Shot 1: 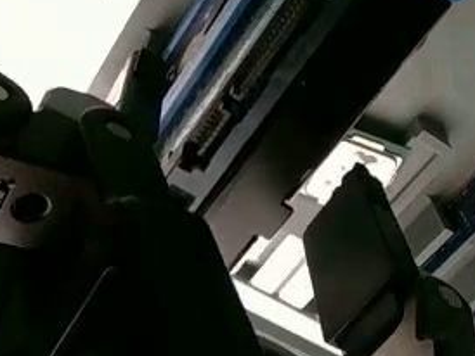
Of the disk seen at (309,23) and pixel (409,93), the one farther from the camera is pixel (409,93).
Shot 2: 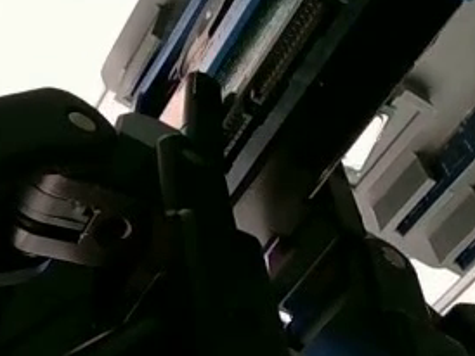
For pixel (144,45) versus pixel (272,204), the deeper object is pixel (144,45).
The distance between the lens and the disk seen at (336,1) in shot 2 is 13.2 centimetres.
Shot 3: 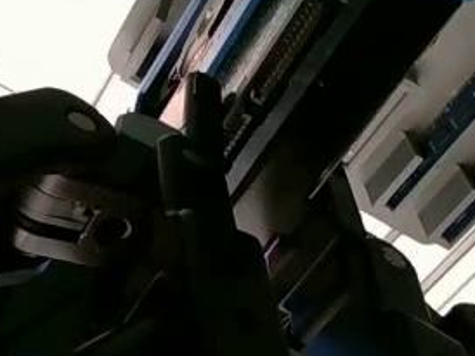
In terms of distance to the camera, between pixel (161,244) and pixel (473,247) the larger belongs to pixel (473,247).
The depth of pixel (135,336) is 8.4 centimetres.
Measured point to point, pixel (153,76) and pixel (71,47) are 10.6 centimetres apart.
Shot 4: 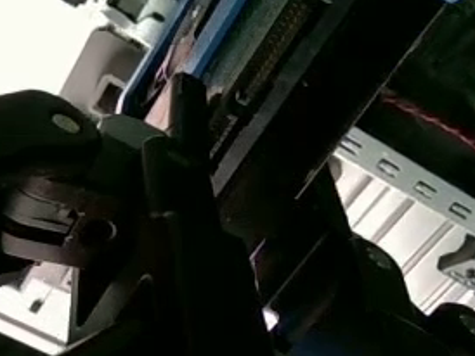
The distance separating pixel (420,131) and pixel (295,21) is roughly 20.6 centimetres.
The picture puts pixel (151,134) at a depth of 13.1 centimetres.
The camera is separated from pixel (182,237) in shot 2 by 9.4 centimetres.
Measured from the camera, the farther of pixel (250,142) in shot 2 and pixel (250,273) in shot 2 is pixel (250,142) in shot 2.
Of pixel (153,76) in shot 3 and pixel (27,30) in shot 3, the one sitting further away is pixel (27,30) in shot 3.
